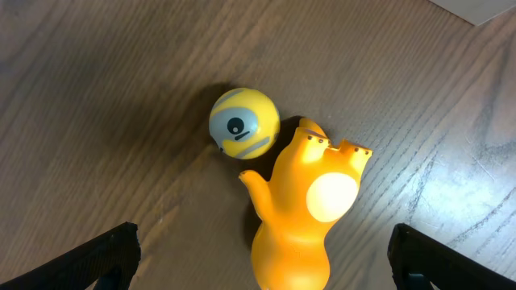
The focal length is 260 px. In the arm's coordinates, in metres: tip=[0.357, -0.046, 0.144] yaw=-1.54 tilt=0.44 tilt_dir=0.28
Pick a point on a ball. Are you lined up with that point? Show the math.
Ball: at (244, 116)
Spot straight below the gripper: (273, 186)
Offset right in the image ≈ -0.021 m
Offset up in the image ≈ 0.052 m
Image right, in the arm's axes = (cos(yaw), sin(yaw)) = (cos(-1.54), sin(-1.54)) = (0.031, -1.000)
Image up, in the arm's axes = (-sin(yaw), cos(yaw)) = (1.000, 0.031)
Move = offset right × image right + offset up × image up = -0.021 × (0.031, -1.000) + 0.052 × (1.000, 0.031) = (0.051, 0.023) m
New position = tip + move = (0.357, -0.046) + (0.051, 0.023) = (0.408, -0.023) m
Length of the move = √(0.051² + 0.023²) = 0.056 m
Lined up (within 0.02 m)? 0.056 ≥ 0.02, so no
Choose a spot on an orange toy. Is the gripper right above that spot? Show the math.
Orange toy: at (301, 201)
Spot straight below the gripper: (273, 186)
Offset right in the image ≈ 0.021 m
Offset up in the image ≈ -0.009 m
Image right, in the arm's axes = (cos(yaw), sin(yaw)) = (cos(-1.54), sin(-1.54)) = (0.031, -1.000)
Image up, in the arm's axes = (-sin(yaw), cos(yaw)) = (1.000, 0.031)
Move = offset right × image right + offset up × image up = 0.021 × (0.031, -1.000) + (-0.009) × (1.000, 0.031) = (-0.008, -0.021) m
New position = tip + move = (0.357, -0.046) + (-0.008, -0.021) = (0.349, -0.067) m
Length of the move = √((-0.008)² + (-0.021)²) = 0.022 m
Lined up (within 0.02 m)? 0.022 ≥ 0.02, so no
